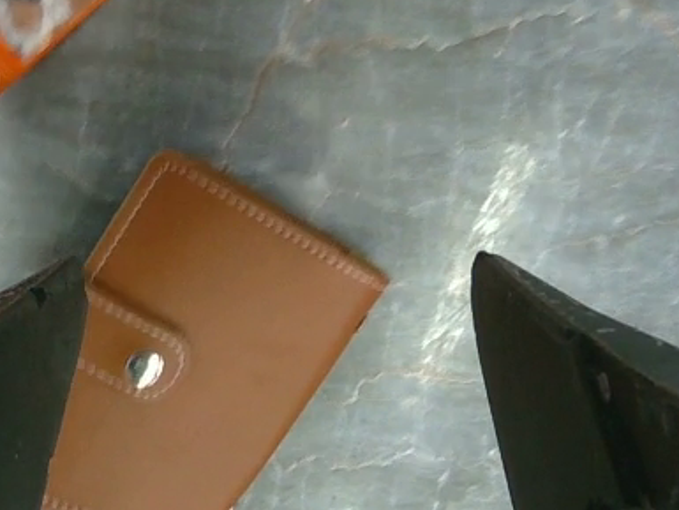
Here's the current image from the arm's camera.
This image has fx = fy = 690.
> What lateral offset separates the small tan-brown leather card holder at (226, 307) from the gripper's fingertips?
Left by 1.4 cm.
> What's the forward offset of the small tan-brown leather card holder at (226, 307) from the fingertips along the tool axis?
1.8 cm.
